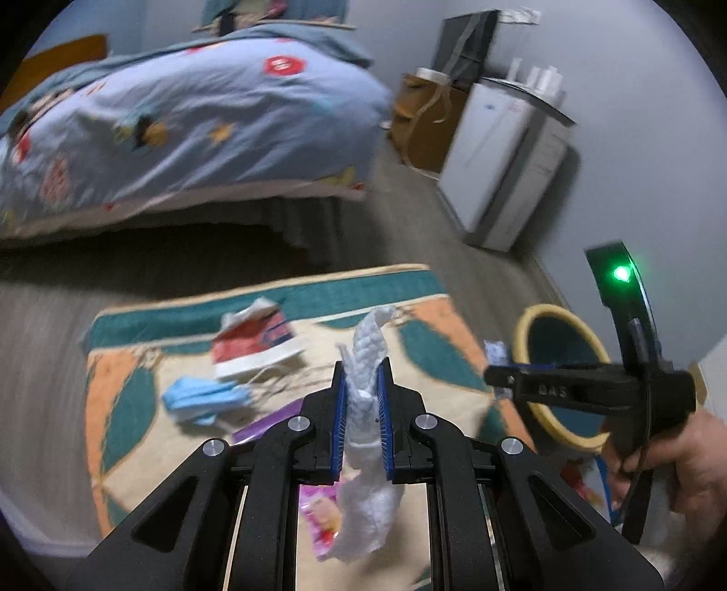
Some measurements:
[request] What depth would a depth sensor at the camera report for the spot at [216, 117]?
[a] 0.357 m [b] 0.643 m
[reply] a
[request] i need the depth for the spot at [456, 393]
[a] 0.220 m [b] 0.157 m [c] 0.308 m
[reply] c
[request] Which of the two, the spot at [209, 170] or the spot at [585, 259], is further from the camera?
[a] the spot at [209, 170] [b] the spot at [585, 259]
[reply] b
[request] Does the spot at [497, 217] appear closer to the camera than the spot at [305, 109] in this picture?
[a] No [b] Yes
[reply] a
[request] Give me the range from the camera to the spot at [498, 374].
[a] 0.204 m [b] 0.067 m [c] 0.117 m [d] 0.038 m
[reply] a
